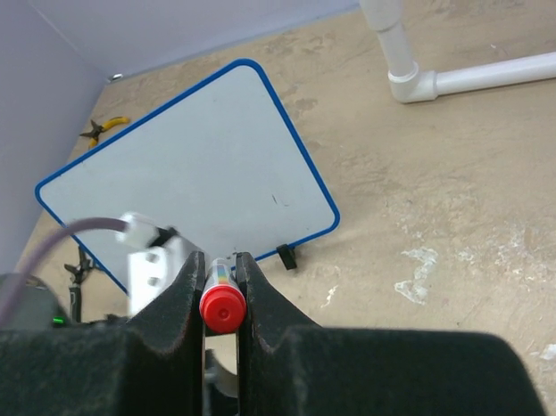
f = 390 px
width across the small red cap ... 10 millimeters.
3D dist the whiteboard at (206, 167) to the small red cap at (222, 302) ... 330 millimeters.
the whiteboard camera distance ... 405 millimeters.
